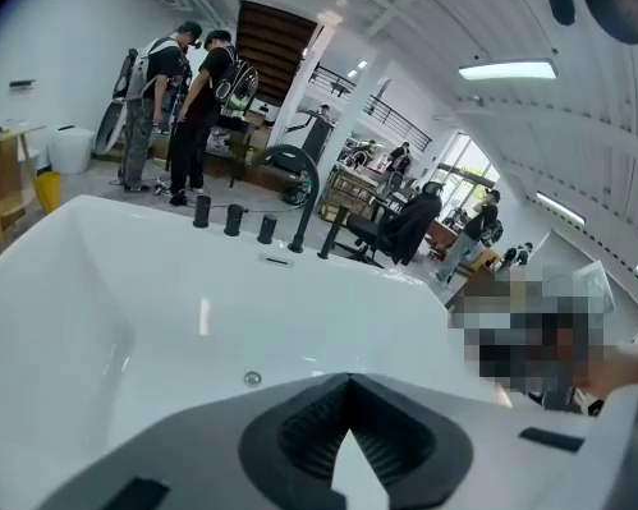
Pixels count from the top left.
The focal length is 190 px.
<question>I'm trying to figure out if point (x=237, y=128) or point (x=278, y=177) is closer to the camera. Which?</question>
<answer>Point (x=237, y=128).</answer>
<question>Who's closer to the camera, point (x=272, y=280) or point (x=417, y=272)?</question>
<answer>Point (x=272, y=280).</answer>
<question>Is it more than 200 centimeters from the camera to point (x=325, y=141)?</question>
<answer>Yep.</answer>
